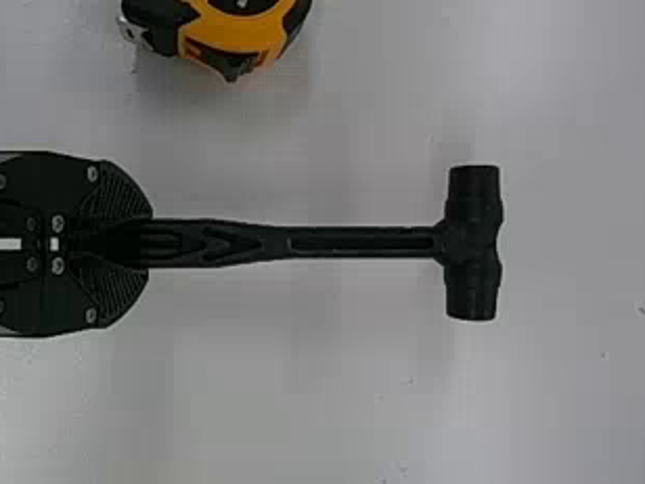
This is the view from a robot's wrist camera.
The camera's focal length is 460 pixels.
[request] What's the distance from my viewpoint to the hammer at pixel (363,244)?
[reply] 182 mm from the camera.
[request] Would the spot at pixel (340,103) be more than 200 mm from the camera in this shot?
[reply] yes
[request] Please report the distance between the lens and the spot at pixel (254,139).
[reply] Close to 244 mm.
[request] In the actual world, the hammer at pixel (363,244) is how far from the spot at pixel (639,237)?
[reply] I get 254 mm.
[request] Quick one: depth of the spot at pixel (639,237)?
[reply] The camera is 332 mm from the spot at pixel (639,237).
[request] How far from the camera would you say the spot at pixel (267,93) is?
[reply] Estimated at 245 mm.
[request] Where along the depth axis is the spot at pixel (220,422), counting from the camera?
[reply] Approximately 244 mm.
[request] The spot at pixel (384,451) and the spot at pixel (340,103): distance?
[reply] The distance is about 207 mm.
